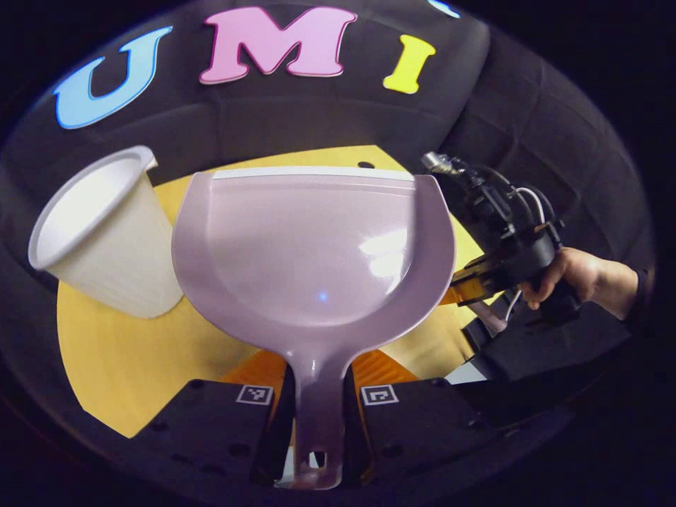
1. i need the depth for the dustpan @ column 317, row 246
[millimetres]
The depth is 152 millimetres.
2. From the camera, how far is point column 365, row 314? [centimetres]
Maybe 14.5 centimetres.
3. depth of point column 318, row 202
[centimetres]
It's about 15.7 centimetres away.
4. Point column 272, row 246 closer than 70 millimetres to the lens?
No
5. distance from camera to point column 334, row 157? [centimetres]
Roughly 54.6 centimetres.
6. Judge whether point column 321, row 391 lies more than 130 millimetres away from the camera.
No
